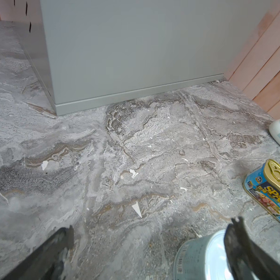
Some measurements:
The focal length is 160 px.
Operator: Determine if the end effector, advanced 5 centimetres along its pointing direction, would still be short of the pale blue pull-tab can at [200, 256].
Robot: No
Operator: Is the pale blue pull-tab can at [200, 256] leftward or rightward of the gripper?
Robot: right
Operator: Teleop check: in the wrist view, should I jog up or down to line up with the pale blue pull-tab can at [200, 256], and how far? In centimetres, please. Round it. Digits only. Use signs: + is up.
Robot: -7
